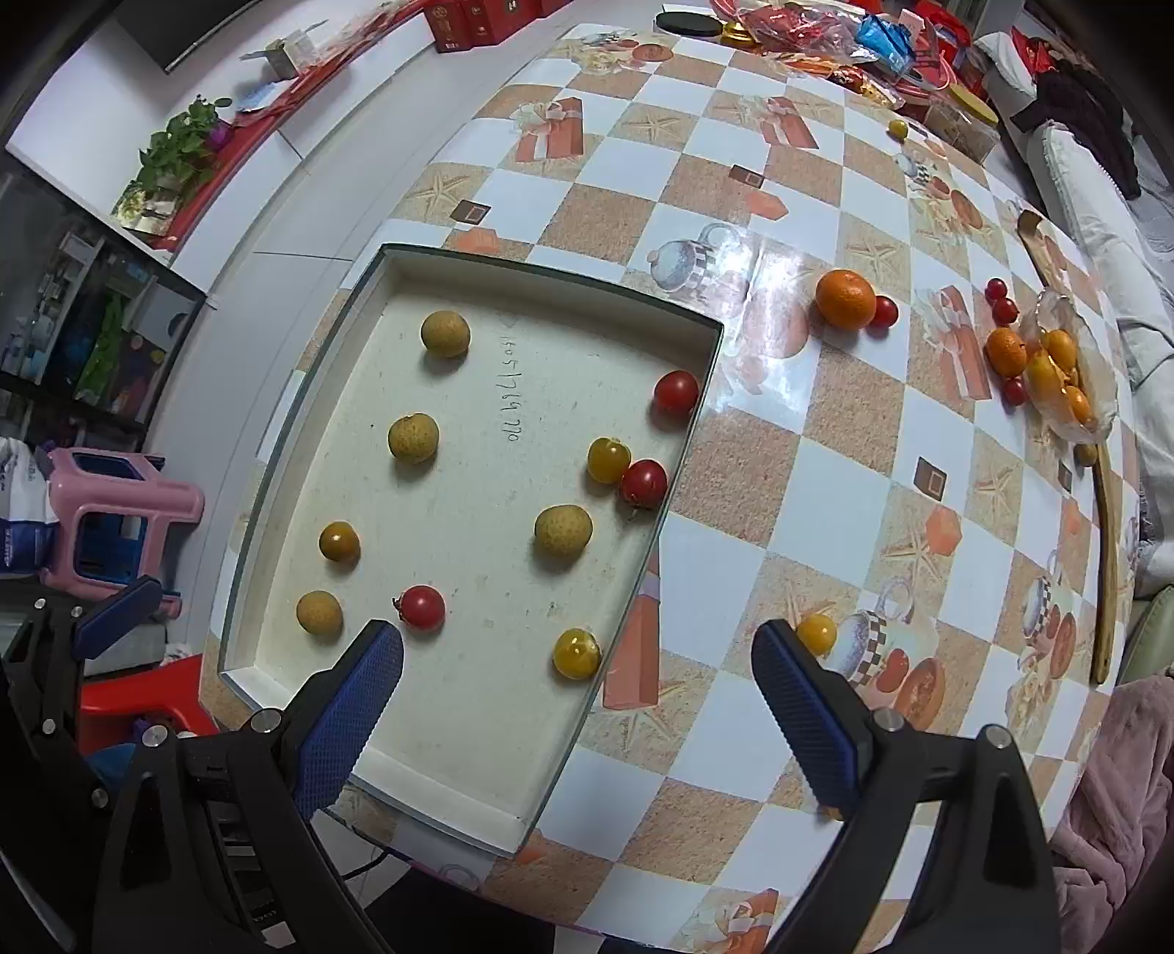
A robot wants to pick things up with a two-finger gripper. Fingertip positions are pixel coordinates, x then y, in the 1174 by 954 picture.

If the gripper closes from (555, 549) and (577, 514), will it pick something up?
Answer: No

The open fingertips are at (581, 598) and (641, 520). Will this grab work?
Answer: No

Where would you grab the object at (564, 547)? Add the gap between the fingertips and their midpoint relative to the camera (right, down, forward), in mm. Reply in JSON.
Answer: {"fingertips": [[539, 572], [593, 490]], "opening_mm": 47, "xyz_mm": [-5, 15, 219]}

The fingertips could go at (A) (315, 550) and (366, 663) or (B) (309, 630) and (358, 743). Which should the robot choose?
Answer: A

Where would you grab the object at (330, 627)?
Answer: [[322, 572], [336, 652]]

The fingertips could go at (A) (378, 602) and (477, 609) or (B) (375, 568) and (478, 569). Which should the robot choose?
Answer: A

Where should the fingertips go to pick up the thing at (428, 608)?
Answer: [[420, 565], [439, 648]]

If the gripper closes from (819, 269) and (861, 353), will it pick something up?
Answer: Yes

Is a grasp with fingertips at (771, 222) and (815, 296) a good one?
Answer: No

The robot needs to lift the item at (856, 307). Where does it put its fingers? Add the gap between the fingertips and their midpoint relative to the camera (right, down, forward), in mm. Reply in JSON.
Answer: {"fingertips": [[801, 278], [875, 342]], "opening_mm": 60, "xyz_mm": [160, -116, 223]}

